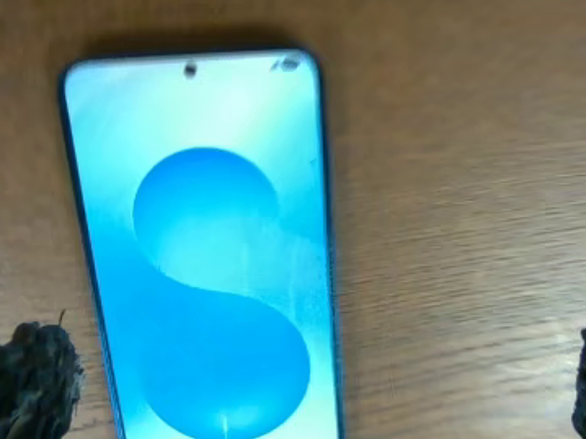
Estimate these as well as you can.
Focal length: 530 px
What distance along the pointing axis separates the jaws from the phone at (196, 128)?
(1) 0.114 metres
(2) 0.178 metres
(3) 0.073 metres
(3)
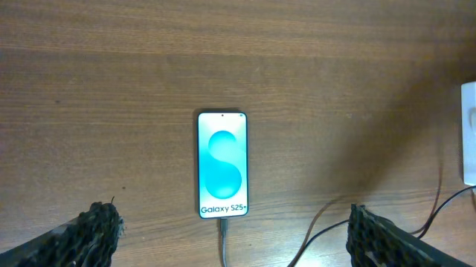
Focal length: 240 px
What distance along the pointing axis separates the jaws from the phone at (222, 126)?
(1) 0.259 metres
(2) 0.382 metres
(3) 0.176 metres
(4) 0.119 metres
(1)
